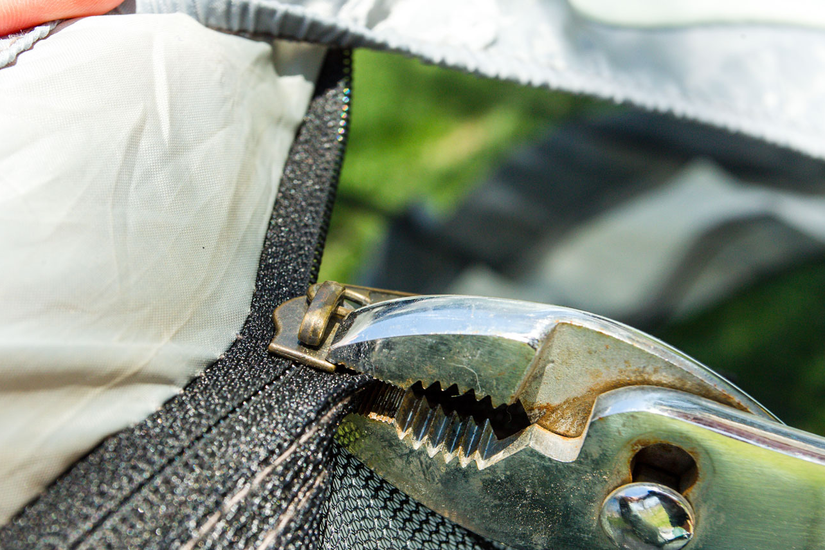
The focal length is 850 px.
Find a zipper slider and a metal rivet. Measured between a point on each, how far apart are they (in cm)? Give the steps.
Zipper slider: pixel (320, 320), depth: about 9.2 cm
Metal rivet: pixel (647, 520), depth: about 8.4 cm
Gap across the image: about 3.8 cm
Depth gap = 9.2 - 8.4 = 0.8 cm
Straight-line distance = sqrt(gap across the image^2 + depth gap^2) = sqrt(3.8^2 + 0.8^2) = 3.9 cm
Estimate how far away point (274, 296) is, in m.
0.10
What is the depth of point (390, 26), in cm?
11.8
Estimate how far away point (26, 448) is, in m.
0.08
